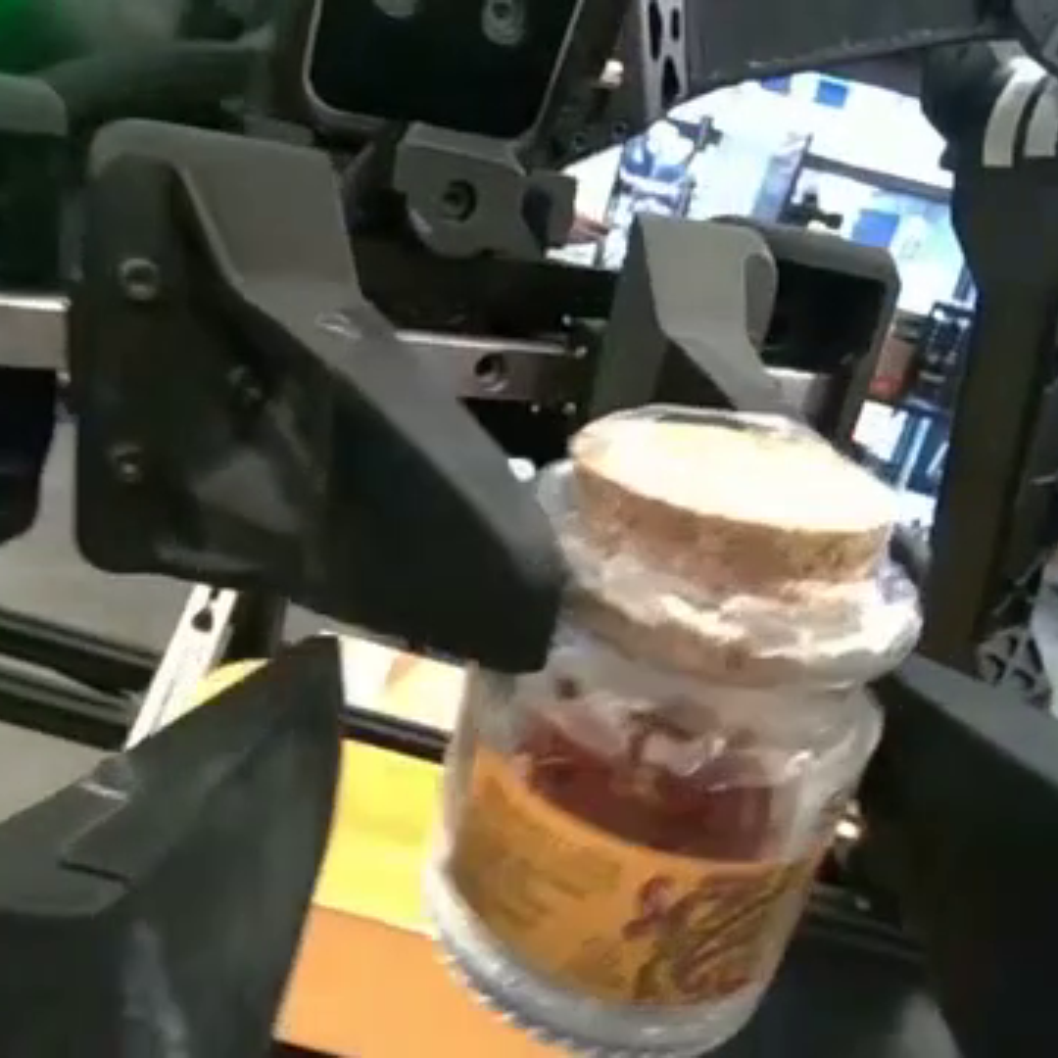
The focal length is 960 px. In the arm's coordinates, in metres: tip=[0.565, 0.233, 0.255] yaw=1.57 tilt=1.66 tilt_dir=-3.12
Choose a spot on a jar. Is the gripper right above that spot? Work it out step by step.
Jar: at (689, 733)
Where the gripper would land: (616, 685)
Gap right in the image ≈ 0.001 m
Gap up in the image ≈ -0.029 m
Image right, in the arm's axes = (cos(yaw), sin(yaw)) = (cos(1.57), sin(1.57)) = (0.001, 1.000)
Image up, in the arm's axes = (-sin(yaw), cos(yaw)) = (-1.000, 0.001)
Move = gap right × image right + gap up × image up = 0.001 × (0.001, 1.000) + (-0.029) × (-1.000, 0.001) = (0.029, 0.001) m
Target = tip + move = (0.565, 0.233) + (0.029, 0.001) = (0.594, 0.234) m
Distance to move = √(0.029² + 0.001²) = 0.029 m
Lined up (within 0.02 m)? 0.029 ≥ 0.02, so no
